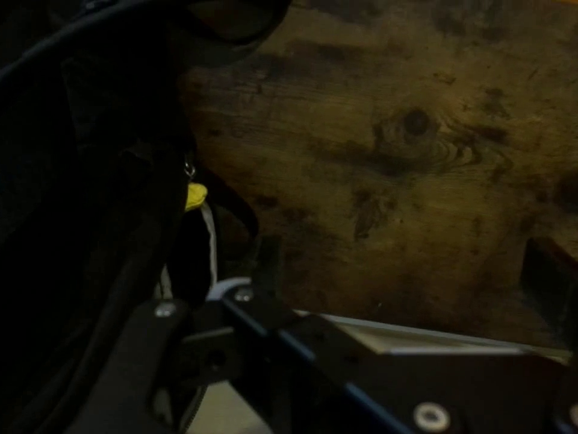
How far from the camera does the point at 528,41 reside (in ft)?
1.32

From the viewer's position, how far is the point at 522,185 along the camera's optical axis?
43.9 cm

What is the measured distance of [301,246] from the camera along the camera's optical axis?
465 mm

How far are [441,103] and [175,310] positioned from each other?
1.257 feet

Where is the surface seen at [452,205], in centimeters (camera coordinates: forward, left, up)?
(44.7, -17.0, 1.2)

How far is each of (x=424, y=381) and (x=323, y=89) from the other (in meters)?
0.38

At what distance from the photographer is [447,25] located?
1.325 feet

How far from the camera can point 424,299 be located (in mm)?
475

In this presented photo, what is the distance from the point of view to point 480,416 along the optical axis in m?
0.08

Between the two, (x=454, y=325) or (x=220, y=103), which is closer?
(x=220, y=103)

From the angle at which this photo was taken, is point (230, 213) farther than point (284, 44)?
Yes

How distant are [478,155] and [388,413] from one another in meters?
0.42

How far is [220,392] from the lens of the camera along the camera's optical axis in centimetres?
39.2

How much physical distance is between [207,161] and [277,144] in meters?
0.07

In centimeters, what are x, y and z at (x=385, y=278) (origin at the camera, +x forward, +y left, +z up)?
(47.0, -10.4, -6.6)

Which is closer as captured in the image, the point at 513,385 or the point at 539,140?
the point at 513,385

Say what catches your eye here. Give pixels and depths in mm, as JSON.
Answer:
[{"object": "worktop", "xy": [393, 181], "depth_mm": 443}]

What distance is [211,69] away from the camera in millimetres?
425
